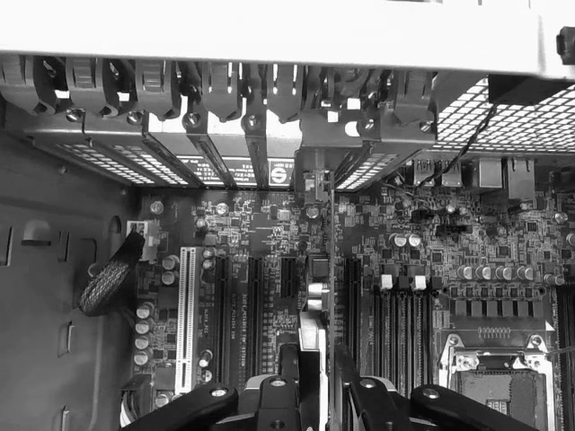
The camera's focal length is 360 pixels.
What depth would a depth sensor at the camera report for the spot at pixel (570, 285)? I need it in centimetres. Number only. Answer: 23.3
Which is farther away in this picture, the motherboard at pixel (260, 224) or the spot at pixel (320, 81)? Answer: motherboard at pixel (260, 224)
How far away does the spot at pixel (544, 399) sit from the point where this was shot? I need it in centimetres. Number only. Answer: 22.7
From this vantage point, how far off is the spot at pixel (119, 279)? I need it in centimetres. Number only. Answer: 15.9
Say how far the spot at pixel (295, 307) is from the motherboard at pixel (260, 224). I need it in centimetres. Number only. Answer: 5.8
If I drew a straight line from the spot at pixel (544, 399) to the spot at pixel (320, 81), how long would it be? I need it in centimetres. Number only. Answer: 25.1
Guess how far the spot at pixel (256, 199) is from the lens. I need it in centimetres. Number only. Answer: 23.3
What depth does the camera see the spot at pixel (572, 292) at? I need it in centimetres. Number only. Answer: 23.2
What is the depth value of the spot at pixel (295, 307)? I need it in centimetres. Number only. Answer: 22.7
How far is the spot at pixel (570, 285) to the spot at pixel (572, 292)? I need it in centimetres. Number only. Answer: 0.4
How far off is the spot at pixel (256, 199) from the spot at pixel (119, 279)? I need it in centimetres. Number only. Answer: 10.1
